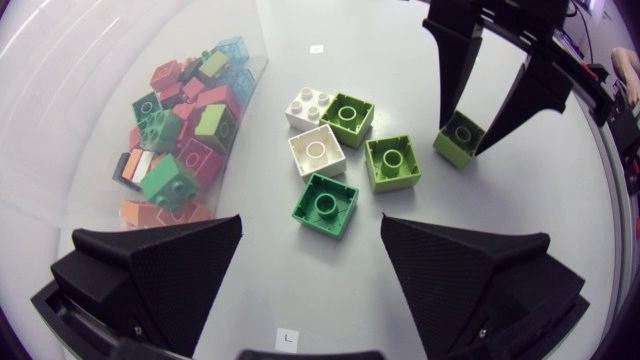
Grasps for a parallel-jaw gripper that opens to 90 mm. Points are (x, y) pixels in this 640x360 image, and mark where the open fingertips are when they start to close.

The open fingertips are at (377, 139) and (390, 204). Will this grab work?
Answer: Yes

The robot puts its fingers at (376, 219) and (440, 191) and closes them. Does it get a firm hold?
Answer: No

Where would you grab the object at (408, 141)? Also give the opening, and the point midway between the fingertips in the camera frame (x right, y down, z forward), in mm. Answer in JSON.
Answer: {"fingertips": [[356, 180], [420, 159]], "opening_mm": 51, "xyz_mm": [57, 4, 155]}

